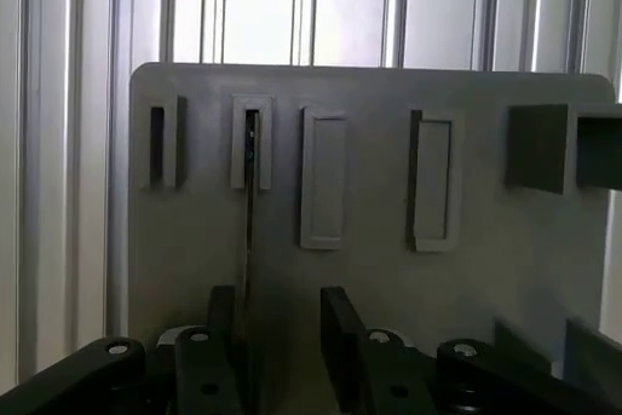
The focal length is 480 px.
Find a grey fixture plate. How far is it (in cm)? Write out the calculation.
Pixel: (518, 260)
Opposite edges: (129, 243), (602, 255)
Size in pixels = √((602 - 129)² + (255 - 243)²) = 473 px
Actual size ≈ 20.6 cm
Distance = focal length × actual size / size in pixels = 480 × 20.6 / 473 = 20.9 cm
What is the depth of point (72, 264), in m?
0.212
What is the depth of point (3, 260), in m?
0.212
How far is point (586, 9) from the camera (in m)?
0.207
